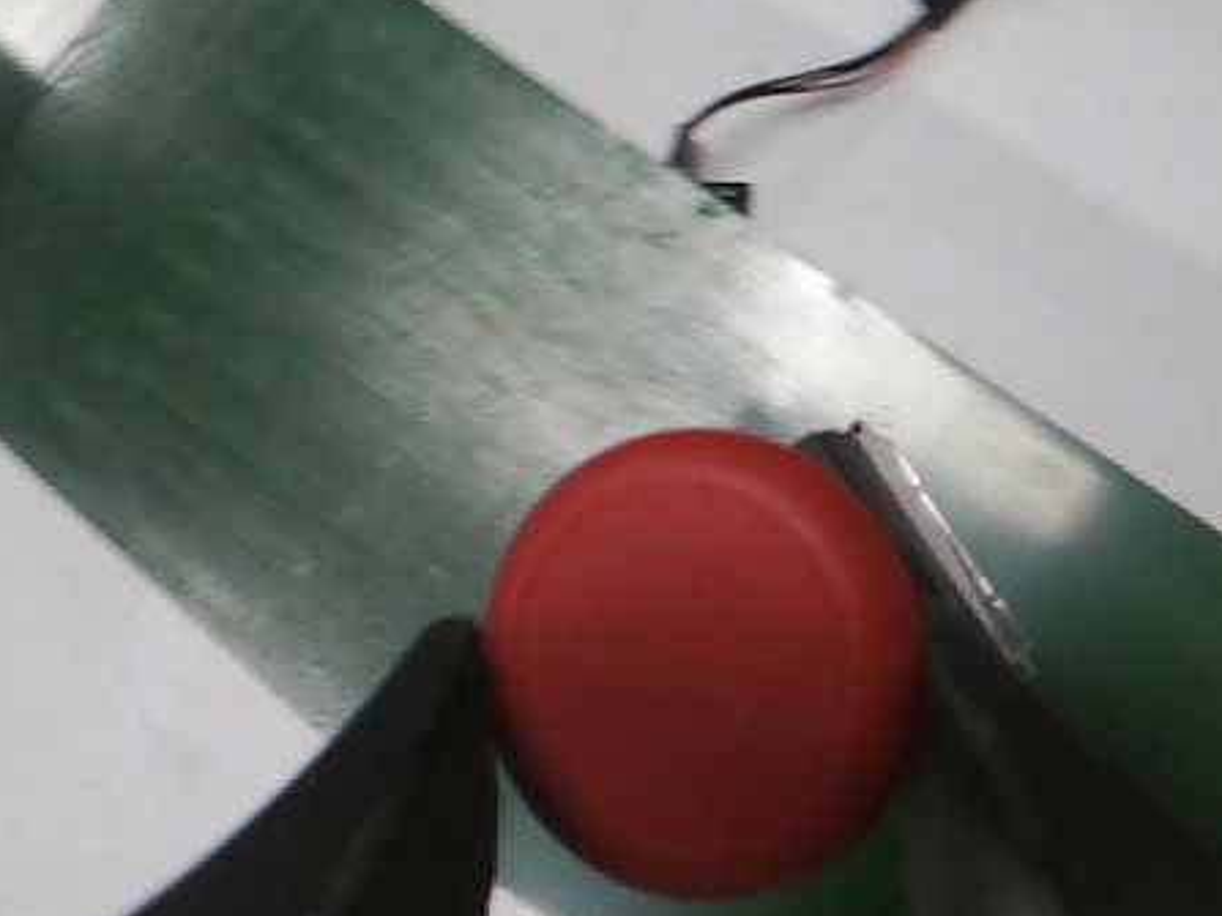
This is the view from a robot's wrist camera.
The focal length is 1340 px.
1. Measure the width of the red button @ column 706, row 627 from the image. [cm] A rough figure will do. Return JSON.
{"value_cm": 3}
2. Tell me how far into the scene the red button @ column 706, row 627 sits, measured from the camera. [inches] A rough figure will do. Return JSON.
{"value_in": 4}
